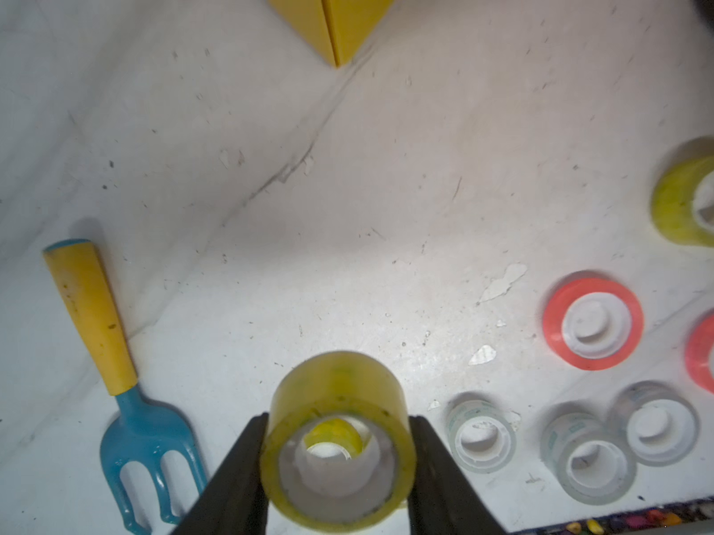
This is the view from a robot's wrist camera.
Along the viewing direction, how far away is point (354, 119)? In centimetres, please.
18.7 cm
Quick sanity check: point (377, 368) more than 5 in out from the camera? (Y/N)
N
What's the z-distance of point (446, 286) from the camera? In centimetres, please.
19.9 cm
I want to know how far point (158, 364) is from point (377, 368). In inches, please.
7.9 in
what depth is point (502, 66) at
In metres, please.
0.181 m
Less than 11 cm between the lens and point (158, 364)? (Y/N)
N
